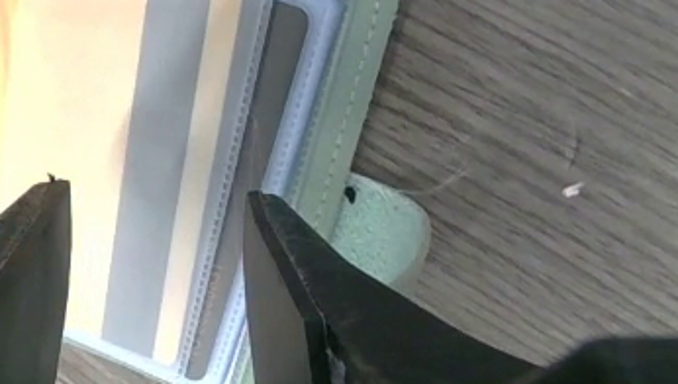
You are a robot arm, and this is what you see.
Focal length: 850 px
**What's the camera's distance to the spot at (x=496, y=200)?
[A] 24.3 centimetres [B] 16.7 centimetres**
B

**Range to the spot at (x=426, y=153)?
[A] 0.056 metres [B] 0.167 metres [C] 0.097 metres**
B

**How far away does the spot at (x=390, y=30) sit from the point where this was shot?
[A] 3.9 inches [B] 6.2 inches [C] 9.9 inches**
B

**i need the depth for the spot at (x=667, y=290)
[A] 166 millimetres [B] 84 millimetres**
A

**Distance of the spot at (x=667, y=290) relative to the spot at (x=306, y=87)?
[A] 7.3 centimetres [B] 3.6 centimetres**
A

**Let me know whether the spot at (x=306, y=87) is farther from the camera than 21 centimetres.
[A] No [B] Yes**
A

